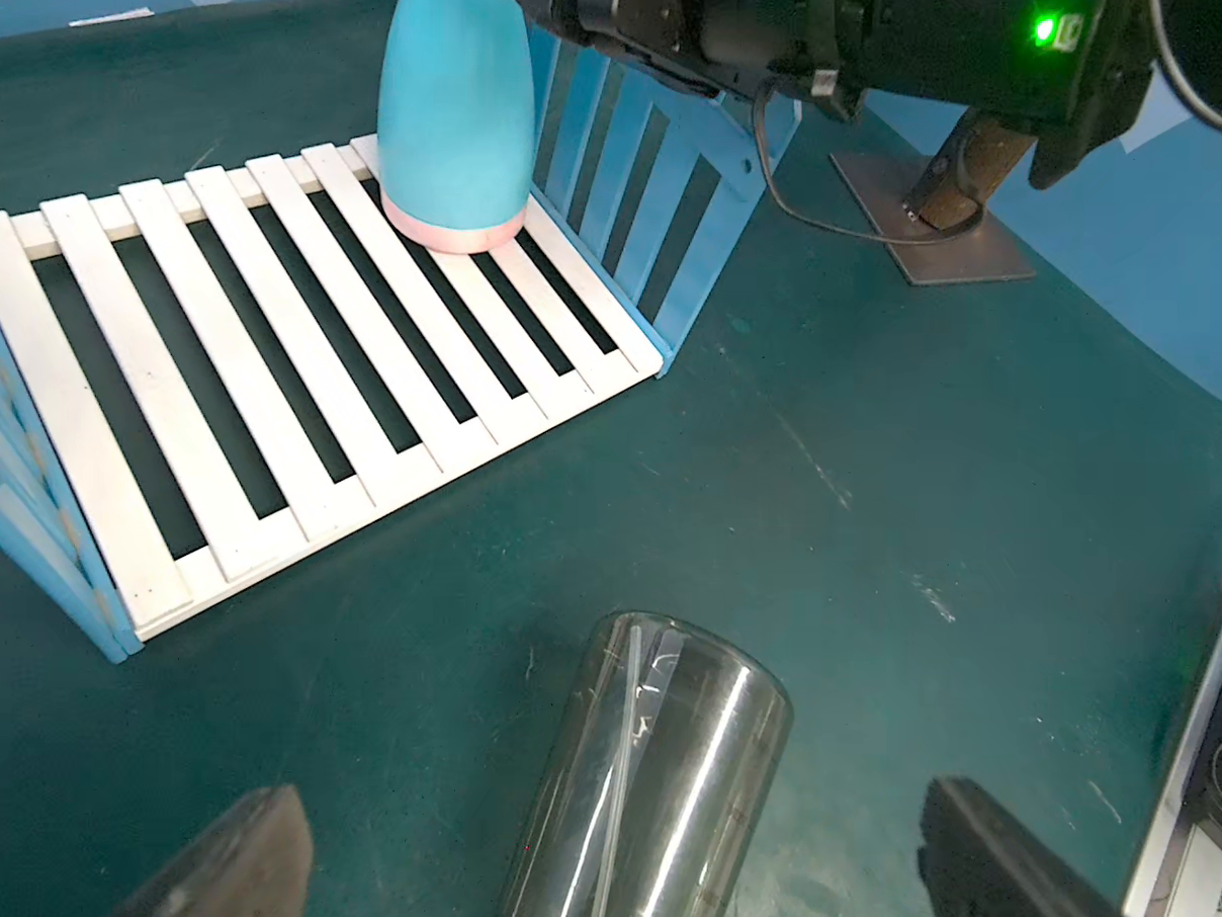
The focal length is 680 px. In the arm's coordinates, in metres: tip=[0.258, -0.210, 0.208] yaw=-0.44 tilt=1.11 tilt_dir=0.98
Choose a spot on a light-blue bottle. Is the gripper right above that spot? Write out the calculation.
Light-blue bottle: pixel (455, 89)
Spot straight below the gripper: (464, 869)
Error right in the picture ~ -0.049 m
Error up in the picture ~ 0.276 m
Picture right, in the arm's axes = (cos(yaw), sin(yaw)) = (cos(-0.44), sin(-0.44)) = (0.905, -0.426)
Picture up, in the arm's axes = (-sin(yaw), cos(yaw)) = (0.426, 0.905)
Move = error right * picture right + error up * picture up = -0.049 * (0.905, -0.426) + 0.276 * (0.426, 0.905) = (0.073, 0.271) m
Goal = tip + move = (0.258, -0.210) + (0.073, 0.271) = (0.331, 0.061) m
Distance to move = sqrt(0.073**2 + 0.271**2) = 0.281 m
Lined up (within 0.02 m)? 0.281 >= 0.02, so no
